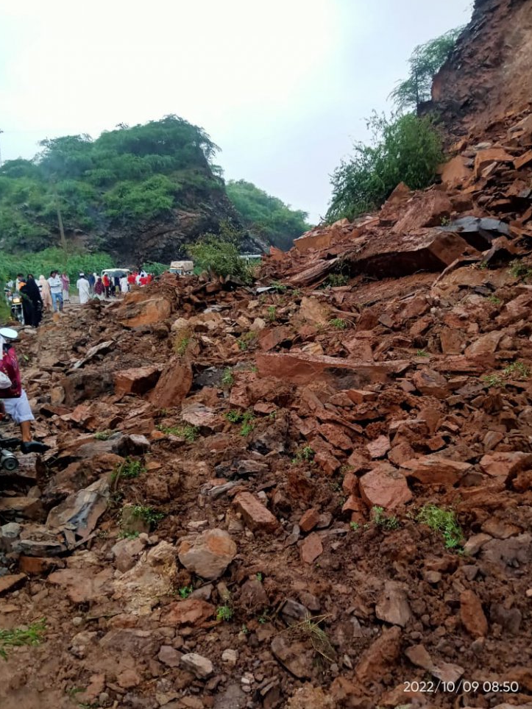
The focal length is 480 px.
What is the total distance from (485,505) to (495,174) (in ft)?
25.3

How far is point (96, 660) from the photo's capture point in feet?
7.02

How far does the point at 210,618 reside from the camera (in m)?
2.35

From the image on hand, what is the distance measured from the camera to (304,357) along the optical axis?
4623 mm

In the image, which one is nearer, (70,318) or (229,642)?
(229,642)

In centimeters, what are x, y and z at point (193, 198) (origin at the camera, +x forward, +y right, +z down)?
(3796, -573, -1242)

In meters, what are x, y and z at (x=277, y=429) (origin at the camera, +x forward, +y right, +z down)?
(3.75, 0.09, 0.59)

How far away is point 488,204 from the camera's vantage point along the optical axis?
7686 mm

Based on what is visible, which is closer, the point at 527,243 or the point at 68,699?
the point at 68,699

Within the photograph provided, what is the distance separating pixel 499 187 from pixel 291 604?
797 centimetres

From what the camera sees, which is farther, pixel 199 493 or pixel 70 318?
pixel 70 318

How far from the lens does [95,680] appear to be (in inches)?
79.6

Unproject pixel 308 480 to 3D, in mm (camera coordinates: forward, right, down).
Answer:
(3103, 279, 827)

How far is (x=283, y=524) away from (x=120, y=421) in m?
2.33

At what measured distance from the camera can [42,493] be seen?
3561 millimetres

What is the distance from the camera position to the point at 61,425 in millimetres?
4851

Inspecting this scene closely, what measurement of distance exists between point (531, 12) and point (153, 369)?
15901 millimetres

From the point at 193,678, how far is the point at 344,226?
1018 cm

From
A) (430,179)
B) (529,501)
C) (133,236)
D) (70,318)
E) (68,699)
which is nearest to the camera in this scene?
(68,699)

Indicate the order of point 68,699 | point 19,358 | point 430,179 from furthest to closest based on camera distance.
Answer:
1. point 430,179
2. point 19,358
3. point 68,699

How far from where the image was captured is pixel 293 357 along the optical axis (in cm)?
459

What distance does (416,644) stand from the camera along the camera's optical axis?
6.63ft

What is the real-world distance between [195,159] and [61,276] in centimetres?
2602
